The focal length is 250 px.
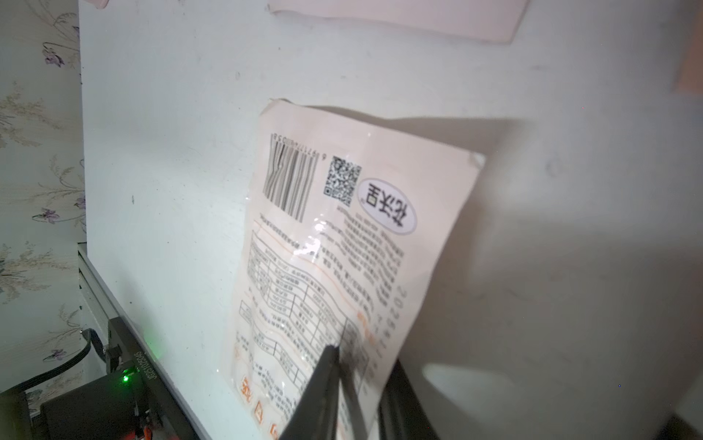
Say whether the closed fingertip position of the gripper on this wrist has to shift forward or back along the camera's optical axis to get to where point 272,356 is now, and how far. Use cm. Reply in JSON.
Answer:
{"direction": "forward", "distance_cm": 2.7}

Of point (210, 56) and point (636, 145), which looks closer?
point (636, 145)

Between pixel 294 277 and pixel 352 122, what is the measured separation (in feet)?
0.216

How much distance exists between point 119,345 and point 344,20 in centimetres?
37.2

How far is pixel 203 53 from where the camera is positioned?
5.96 inches

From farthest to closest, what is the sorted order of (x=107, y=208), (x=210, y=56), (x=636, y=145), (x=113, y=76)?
(x=107, y=208)
(x=113, y=76)
(x=210, y=56)
(x=636, y=145)

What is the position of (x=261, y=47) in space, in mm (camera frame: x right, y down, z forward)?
(-45, -77, 119)

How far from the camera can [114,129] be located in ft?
0.860

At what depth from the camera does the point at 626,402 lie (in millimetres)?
60

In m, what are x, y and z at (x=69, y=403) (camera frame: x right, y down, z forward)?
(-0.247, 0.149, 0.213)

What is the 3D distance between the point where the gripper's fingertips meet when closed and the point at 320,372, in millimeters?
20

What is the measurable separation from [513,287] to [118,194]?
0.369 metres

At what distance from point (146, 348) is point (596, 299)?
0.353 m

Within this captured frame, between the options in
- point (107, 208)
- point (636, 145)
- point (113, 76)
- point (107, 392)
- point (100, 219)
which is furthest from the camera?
point (100, 219)

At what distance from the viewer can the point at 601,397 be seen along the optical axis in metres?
0.063

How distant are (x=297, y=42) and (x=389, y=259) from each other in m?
0.094

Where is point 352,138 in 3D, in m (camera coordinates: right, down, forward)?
(0.000, -0.027, 0.088)

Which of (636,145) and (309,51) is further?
(309,51)

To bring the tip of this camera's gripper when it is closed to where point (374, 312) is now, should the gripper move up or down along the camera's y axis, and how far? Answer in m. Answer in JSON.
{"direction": "up", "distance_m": 0.021}

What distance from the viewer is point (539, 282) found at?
67 millimetres

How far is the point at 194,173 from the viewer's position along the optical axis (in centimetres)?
16.9

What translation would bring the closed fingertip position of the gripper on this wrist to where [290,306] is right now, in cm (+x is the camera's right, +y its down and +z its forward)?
(-3.0, -1.3, 1.7)

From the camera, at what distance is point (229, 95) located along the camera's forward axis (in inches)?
5.45

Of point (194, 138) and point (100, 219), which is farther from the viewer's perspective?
point (100, 219)

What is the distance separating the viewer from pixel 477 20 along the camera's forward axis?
6.8 centimetres

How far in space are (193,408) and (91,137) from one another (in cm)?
34.6

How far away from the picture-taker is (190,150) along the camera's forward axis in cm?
17.0
